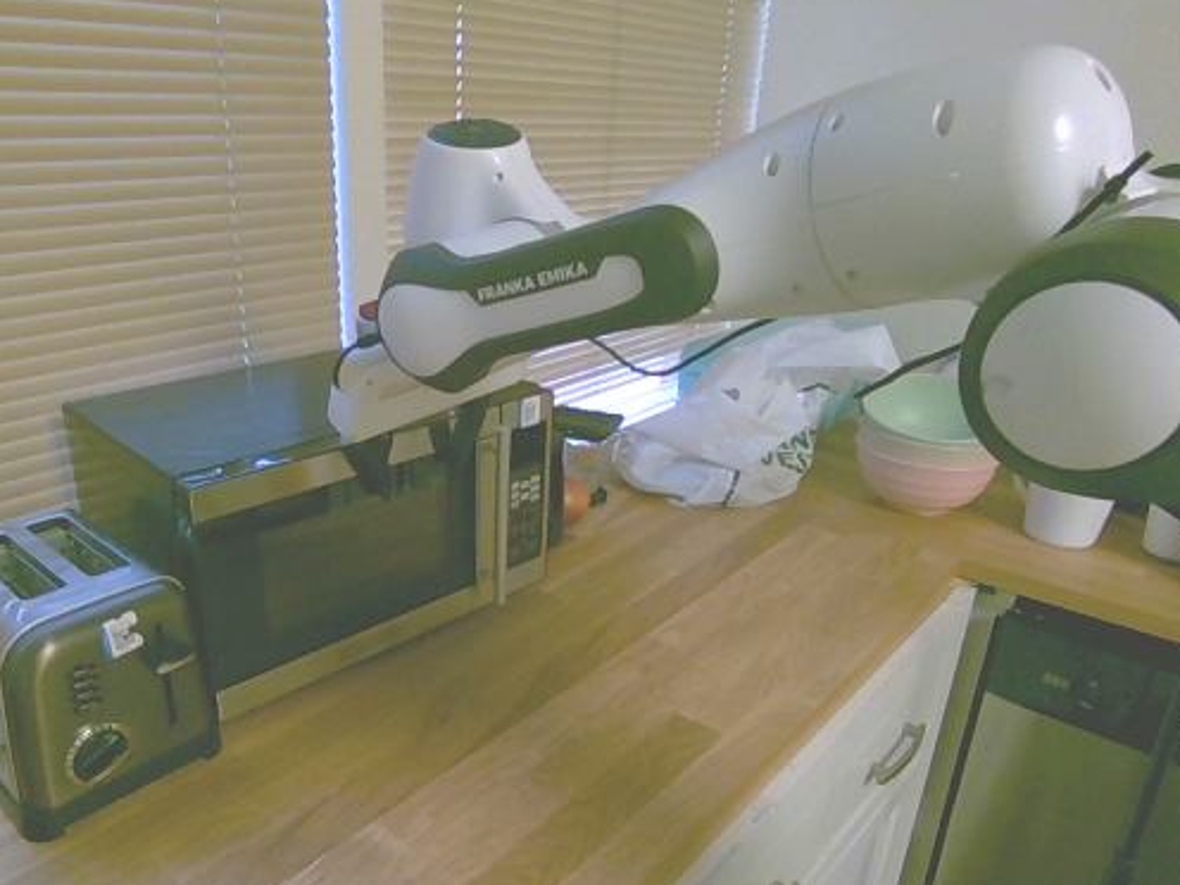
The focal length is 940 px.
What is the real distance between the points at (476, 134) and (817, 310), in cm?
29.0
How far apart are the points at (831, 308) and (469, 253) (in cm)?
22.7
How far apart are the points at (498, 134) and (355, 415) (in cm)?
24.4
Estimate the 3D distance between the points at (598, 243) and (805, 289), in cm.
10.9
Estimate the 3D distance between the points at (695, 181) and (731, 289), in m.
0.058
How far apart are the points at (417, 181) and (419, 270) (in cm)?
11.9
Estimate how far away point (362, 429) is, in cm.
79.4
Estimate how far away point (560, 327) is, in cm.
54.3
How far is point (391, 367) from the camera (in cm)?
76.4
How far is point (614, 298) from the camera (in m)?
0.515
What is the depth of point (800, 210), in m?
0.456
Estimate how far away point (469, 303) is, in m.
0.579
